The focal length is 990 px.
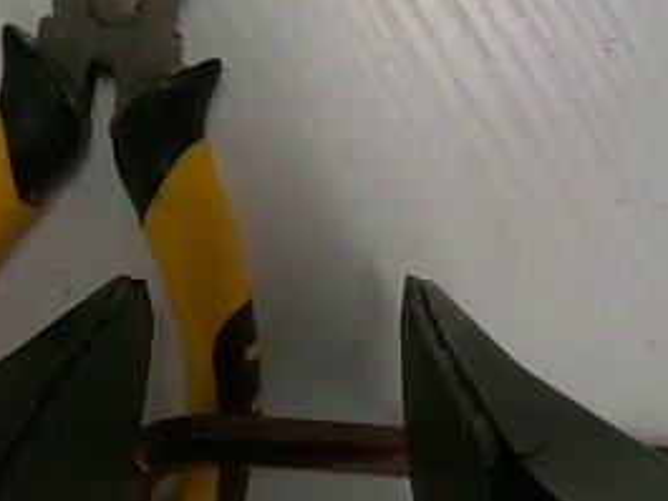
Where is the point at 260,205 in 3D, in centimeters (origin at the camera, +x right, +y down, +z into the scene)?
(-1.3, -0.8, 16.9)

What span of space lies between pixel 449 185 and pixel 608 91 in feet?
0.102

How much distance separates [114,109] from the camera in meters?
0.163

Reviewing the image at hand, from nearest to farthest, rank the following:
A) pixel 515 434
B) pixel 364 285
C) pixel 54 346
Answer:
pixel 515 434, pixel 54 346, pixel 364 285

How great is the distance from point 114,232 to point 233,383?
3.3 centimetres

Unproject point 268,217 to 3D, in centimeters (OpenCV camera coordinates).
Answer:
(-1.1, -0.6, 16.9)

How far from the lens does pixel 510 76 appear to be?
0.544 ft

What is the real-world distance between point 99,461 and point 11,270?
0.062 m

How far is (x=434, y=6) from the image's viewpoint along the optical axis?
0.532ft

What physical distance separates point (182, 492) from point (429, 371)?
2.83 inches

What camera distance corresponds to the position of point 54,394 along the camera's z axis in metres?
0.099

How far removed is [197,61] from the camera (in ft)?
0.533

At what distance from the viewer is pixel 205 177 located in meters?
0.157

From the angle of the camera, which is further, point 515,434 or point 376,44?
point 376,44

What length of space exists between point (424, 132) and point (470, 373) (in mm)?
69

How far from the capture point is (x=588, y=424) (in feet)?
0.307

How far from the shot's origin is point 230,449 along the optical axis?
0.165 meters

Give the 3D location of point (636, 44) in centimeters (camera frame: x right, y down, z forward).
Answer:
(5.1, -3.5, 16.6)

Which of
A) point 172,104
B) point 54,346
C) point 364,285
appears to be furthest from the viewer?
point 364,285

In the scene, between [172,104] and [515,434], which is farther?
[172,104]

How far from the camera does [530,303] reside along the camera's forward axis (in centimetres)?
17.5

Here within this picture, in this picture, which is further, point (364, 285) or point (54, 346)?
point (364, 285)

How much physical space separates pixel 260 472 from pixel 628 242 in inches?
3.03
